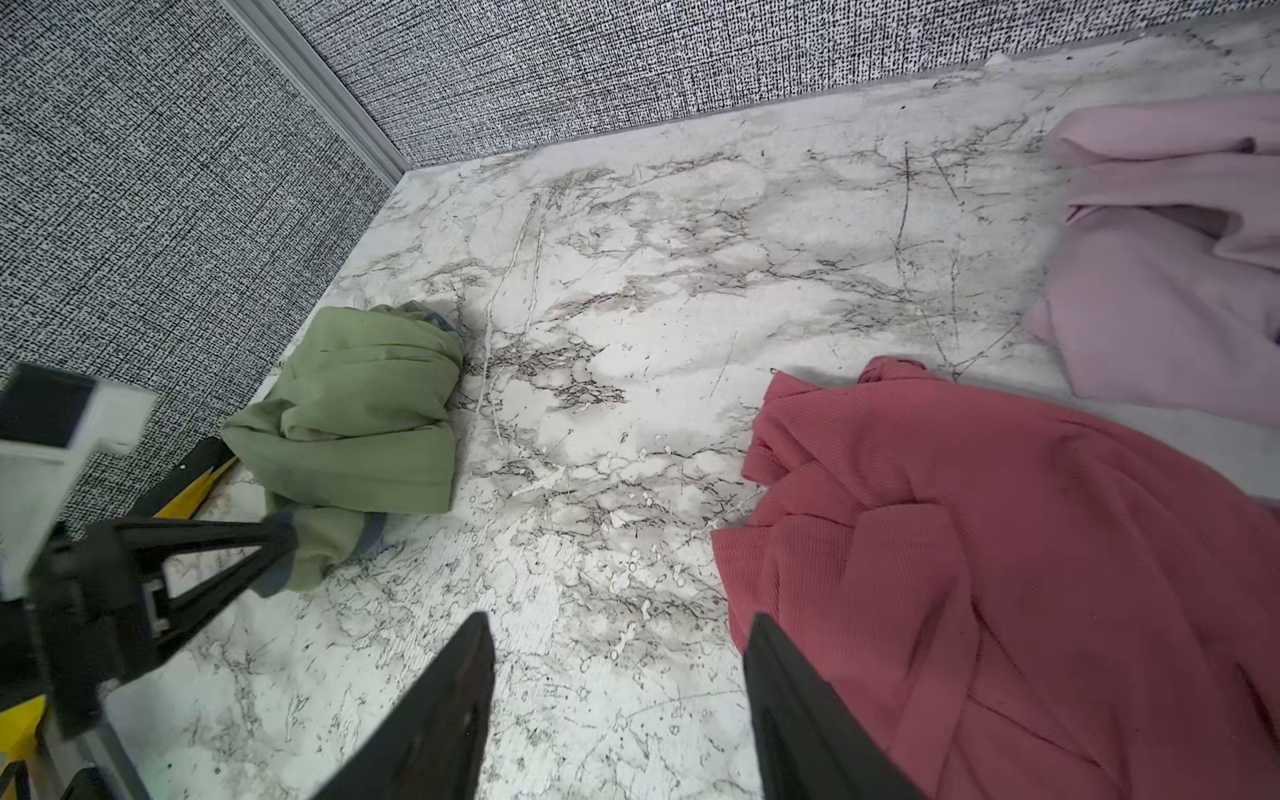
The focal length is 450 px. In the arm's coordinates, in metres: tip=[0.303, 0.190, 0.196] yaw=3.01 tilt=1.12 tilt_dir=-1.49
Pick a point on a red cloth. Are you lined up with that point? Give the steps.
Red cloth: at (1020, 579)
Where the gripper would land if lowered vertically: (758, 682)
Error right in the image ≈ 0.114 m
Error up in the image ≈ 0.027 m
Image right, in the arm's axes = (cos(yaw), sin(yaw)) = (cos(3.01), sin(3.01)) = (-0.991, 0.131)
Image up, in the arm's axes = (-sin(yaw), cos(yaw)) = (-0.131, -0.991)
Move = error right × image right + error up × image up = 0.114 × (-0.991, 0.131) + 0.027 × (-0.131, -0.991) = (-0.117, -0.012) m
Target = tip + move = (0.303, 0.190) + (-0.117, -0.012) = (0.186, 0.178) m
Length of the move = √((-0.117)² + (-0.012)²) = 0.118 m
Lined up (within 0.02 m)? 0.118 ≥ 0.02, so no
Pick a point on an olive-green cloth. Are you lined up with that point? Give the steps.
Olive-green cloth: at (344, 440)
Where the gripper would land if lowered vertically: (758, 682)
Error right in the image ≈ -0.266 m
Error up in the image ≈ 0.147 m
Image right, in the arm's axes = (cos(yaw), sin(yaw)) = (cos(3.01), sin(3.01)) = (-0.991, 0.131)
Image up, in the arm's axes = (-sin(yaw), cos(yaw)) = (-0.131, -0.991)
Move = error right × image right + error up × image up = -0.266 × (-0.991, 0.131) + 0.147 × (-0.131, -0.991) = (0.244, -0.181) m
Target = tip + move = (0.303, 0.190) + (0.244, -0.181) = (0.547, 0.009) m
Length of the move = √(0.244² + (-0.181)²) = 0.304 m
Lined up (within 0.02 m)? 0.304 ≥ 0.02, so no
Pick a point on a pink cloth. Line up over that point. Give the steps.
Pink cloth: at (1153, 204)
Where the gripper would land if lowered vertically: (758, 682)
Error right in the image ≈ 0.222 m
Error up in the image ≈ 0.169 m
Image right, in the arm's axes = (cos(yaw), sin(yaw)) = (cos(3.01), sin(3.01)) = (-0.991, 0.131)
Image up, in the arm's axes = (-sin(yaw), cos(yaw)) = (-0.131, -0.991)
Move = error right × image right + error up × image up = 0.222 × (-0.991, 0.131) + 0.169 × (-0.131, -0.991) = (-0.242, -0.138) m
Target = tip + move = (0.303, 0.190) + (-0.242, -0.138) = (0.061, 0.052) m
Length of the move = √((-0.242)² + (-0.138)²) = 0.279 m
Lined up to begin with (within 0.02 m)? 0.279 ≥ 0.02, so no
